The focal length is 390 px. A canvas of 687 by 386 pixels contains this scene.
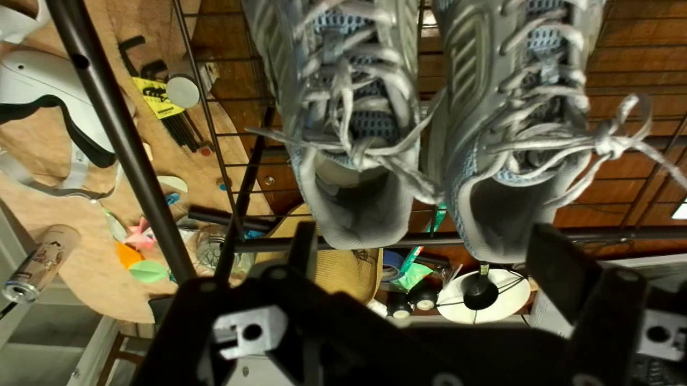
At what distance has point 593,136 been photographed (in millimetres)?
181

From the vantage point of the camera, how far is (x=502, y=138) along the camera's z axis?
0.627 feet

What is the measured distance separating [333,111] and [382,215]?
10.6 centimetres

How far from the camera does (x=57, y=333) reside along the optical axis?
191.1cm

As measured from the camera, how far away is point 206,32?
1.786ft

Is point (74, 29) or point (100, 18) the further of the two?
point (100, 18)

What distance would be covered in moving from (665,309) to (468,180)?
0.117 m

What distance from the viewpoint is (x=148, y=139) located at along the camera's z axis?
2.150 ft

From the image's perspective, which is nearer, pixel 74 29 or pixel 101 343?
pixel 74 29

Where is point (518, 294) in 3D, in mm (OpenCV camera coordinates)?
(399, 232, 912)

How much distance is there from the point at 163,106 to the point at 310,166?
478mm

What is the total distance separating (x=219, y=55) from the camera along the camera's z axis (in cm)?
56.7

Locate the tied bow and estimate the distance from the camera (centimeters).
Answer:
[612,145], 18.0 centimeters

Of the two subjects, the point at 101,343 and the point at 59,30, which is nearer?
the point at 59,30

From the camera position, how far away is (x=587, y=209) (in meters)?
0.768

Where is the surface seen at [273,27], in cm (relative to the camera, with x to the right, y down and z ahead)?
(-3.6, -8.3, 19.6)

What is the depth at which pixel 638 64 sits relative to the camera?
573 millimetres

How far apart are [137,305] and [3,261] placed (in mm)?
1396
